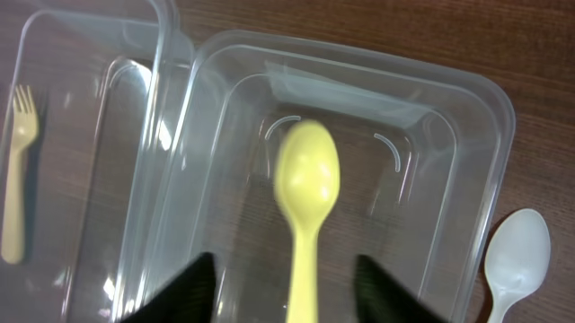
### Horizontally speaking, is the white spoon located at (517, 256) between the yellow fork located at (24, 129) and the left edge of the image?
No

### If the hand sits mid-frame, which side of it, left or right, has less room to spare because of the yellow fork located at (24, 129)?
Left

